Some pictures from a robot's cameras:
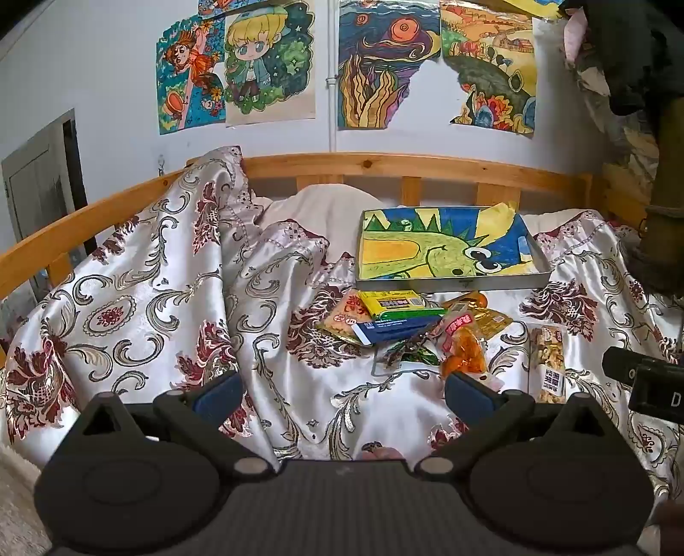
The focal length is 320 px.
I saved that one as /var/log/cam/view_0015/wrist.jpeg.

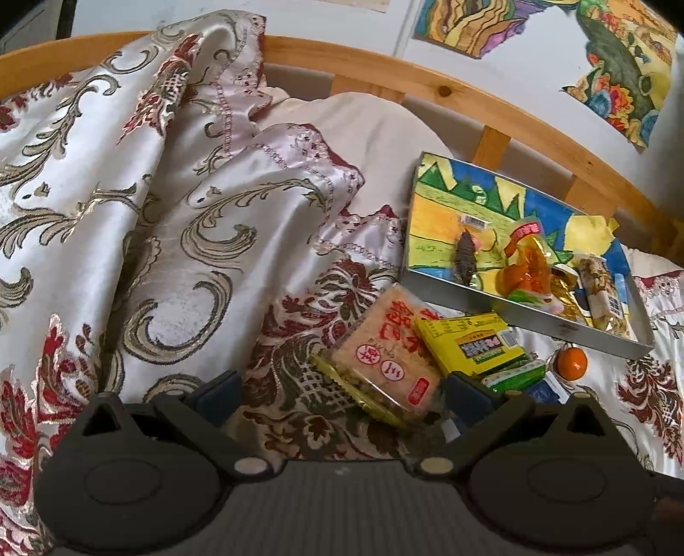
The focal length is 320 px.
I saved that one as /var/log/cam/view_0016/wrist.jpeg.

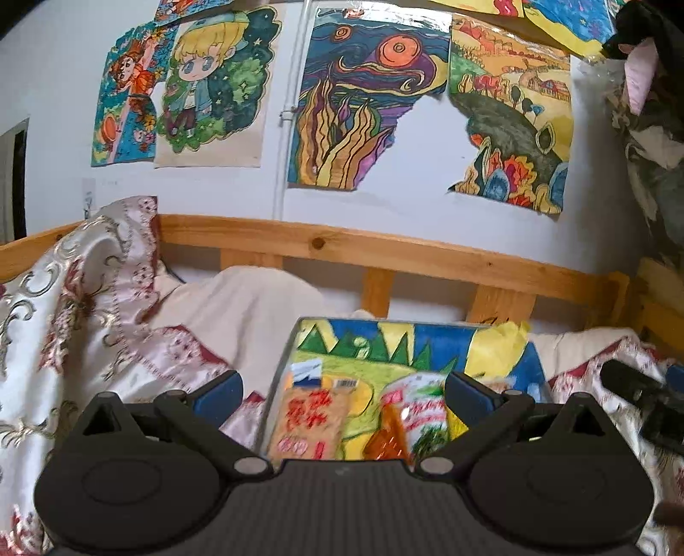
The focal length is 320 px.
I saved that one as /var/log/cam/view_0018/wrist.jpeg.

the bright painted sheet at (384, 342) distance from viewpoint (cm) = 46.5
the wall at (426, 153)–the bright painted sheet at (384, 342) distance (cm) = 33.0
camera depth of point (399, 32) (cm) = 42.2
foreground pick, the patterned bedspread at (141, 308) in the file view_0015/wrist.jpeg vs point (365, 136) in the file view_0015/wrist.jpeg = patterned bedspread at (141, 308) in the file view_0015/wrist.jpeg
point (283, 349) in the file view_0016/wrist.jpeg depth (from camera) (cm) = 20.3
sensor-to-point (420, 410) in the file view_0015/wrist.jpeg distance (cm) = 29.9
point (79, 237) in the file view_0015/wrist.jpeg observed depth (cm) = 40.1
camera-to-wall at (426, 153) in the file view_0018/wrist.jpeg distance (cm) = 50.2
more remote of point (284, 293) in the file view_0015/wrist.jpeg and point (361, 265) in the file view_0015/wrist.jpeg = point (361, 265) in the file view_0015/wrist.jpeg
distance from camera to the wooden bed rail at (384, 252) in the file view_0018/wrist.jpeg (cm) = 50.0
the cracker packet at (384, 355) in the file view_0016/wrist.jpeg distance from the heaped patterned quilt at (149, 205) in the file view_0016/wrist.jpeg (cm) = 23.6
